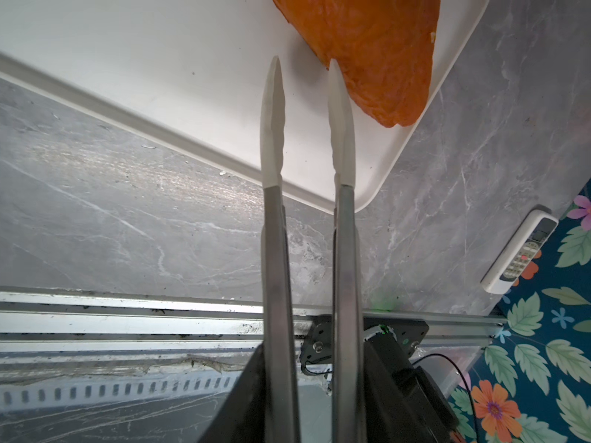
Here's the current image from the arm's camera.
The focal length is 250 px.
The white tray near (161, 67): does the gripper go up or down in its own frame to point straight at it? Up.
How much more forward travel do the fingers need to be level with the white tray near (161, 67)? 4.6 inches.
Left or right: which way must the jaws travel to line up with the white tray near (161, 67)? Left.
